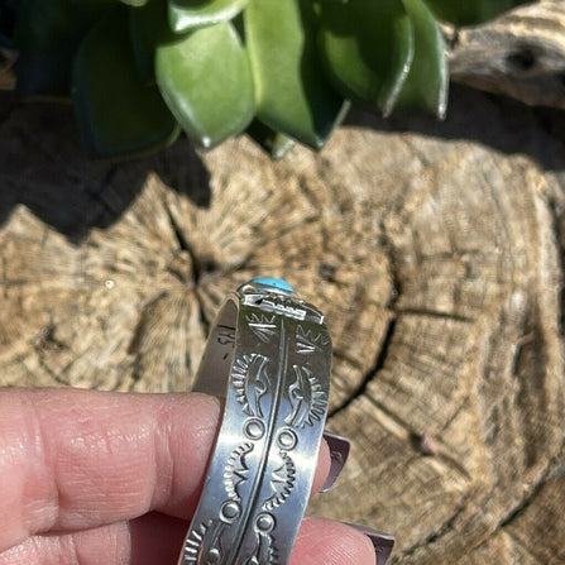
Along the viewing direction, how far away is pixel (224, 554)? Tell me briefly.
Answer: Looking through the camera, pixel (224, 554) is about 23.5 cm away.
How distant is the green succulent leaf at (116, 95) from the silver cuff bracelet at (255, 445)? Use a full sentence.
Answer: The segment joining the silver cuff bracelet at (255, 445) and the green succulent leaf at (116, 95) has a length of 7.3 cm.
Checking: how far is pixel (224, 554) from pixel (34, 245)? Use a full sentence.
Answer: The real-world distance between pixel (224, 554) and pixel (34, 245) is approximately 8.7 cm.
